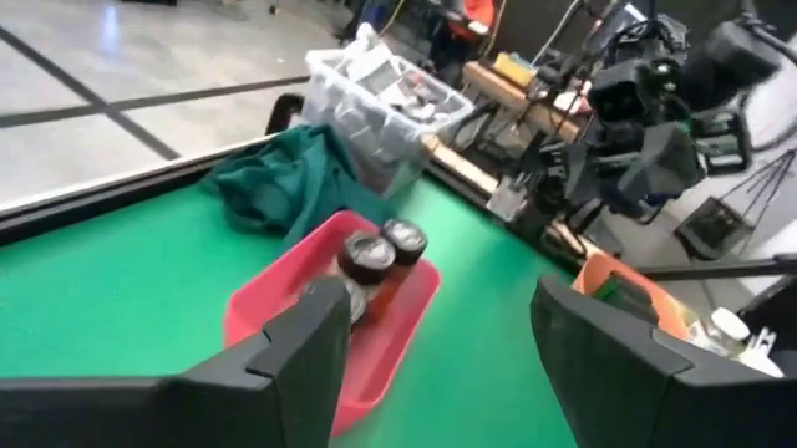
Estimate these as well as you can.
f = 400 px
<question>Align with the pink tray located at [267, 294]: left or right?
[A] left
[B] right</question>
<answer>A</answer>
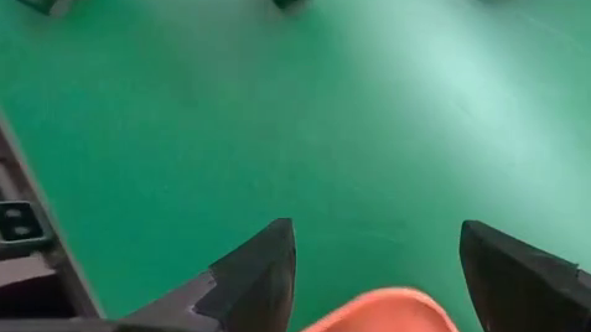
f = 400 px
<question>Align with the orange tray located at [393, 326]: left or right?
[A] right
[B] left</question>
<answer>A</answer>
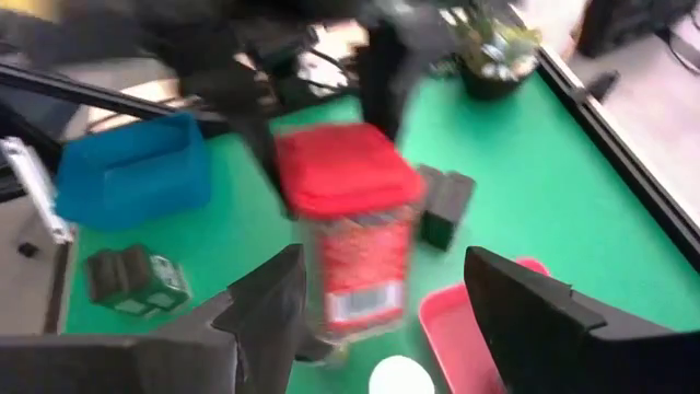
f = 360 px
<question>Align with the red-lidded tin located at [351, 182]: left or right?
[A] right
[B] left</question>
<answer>B</answer>
